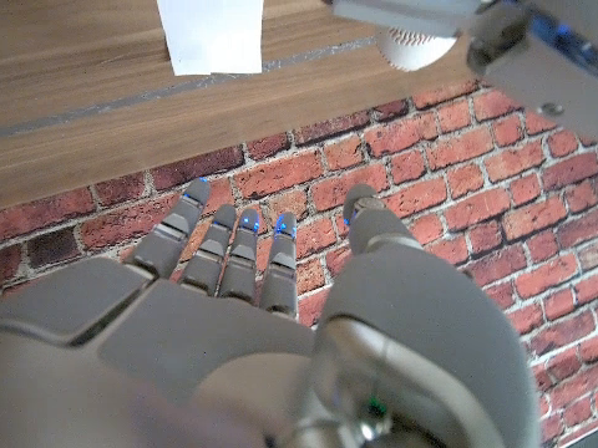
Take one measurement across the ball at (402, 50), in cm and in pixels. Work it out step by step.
Actual span ~ 5.4 cm
Edge pixels: (378, 46), (441, 57)
Span in pixels = sqrt((441 - 378)**2 + (57 - 46)**2) = 64 px
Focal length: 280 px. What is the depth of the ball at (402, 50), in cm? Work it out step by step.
Distance from the camera = focal length * actual span / span in pixels = 280 * 5.4 / 64 = 23.6 cm
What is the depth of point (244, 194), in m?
0.562
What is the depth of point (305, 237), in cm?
58.3
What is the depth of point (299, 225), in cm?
58.0
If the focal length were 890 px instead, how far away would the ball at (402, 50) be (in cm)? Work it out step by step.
Distance from the camera = focal length * actual span / span in pixels = 890 * 5.4 / 64 = 75.1 cm
